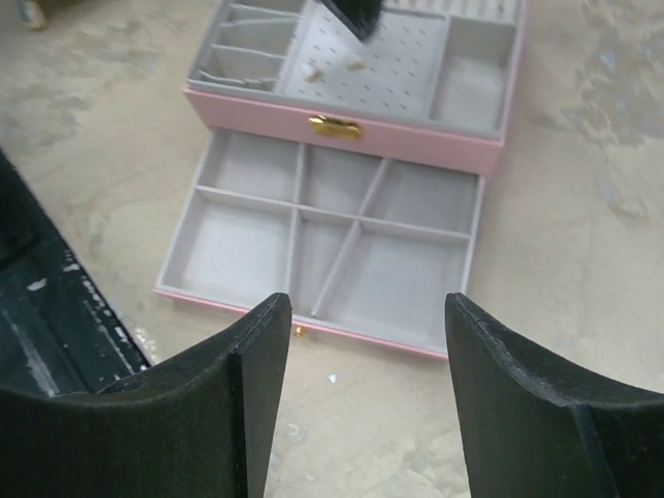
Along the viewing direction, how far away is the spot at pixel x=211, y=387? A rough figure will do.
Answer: 8 cm
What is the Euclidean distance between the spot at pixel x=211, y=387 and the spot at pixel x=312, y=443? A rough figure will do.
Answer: 26 cm
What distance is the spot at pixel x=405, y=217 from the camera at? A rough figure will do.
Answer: 35 cm
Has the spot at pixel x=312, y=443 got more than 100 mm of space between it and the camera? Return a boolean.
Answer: true
